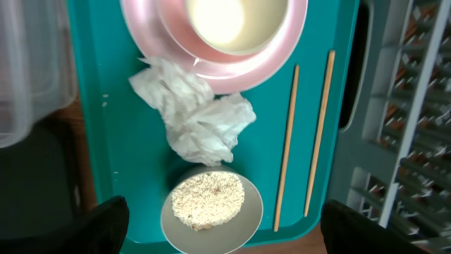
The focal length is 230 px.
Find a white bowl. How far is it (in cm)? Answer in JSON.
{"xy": [237, 25], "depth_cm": 24.8}
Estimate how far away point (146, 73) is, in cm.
22.0
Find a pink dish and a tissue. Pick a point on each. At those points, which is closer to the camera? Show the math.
Pink dish: pixel (230, 77), depth ≈ 25.7 cm
Tissue: pixel (206, 121), depth ≈ 22.8 cm
Compare the depths: 22.8 < 25.7
Answer: tissue
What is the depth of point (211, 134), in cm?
24.1
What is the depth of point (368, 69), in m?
0.261
